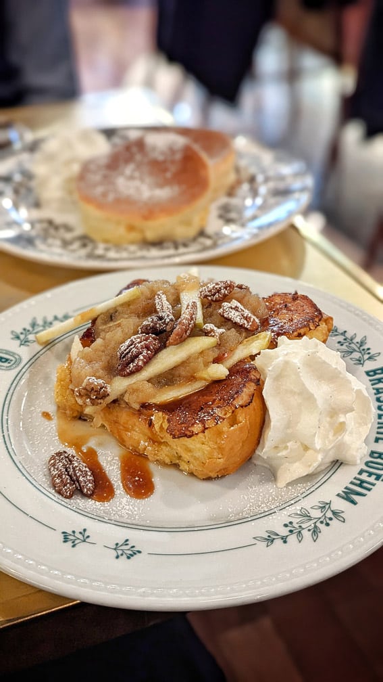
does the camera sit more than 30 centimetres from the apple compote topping Yep.
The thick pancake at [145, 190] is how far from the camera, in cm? 75.4 centimetres.
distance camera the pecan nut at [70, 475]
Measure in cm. 49.6 centimetres.
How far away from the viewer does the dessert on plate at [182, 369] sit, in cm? 53.2 centimetres.
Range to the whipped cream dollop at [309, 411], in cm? 50.6 centimetres.
